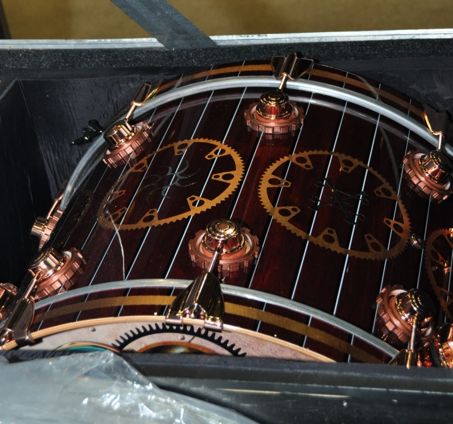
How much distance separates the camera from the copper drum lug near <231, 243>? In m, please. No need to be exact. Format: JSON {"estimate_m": 0.78}
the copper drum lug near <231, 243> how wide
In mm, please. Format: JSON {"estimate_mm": 66}
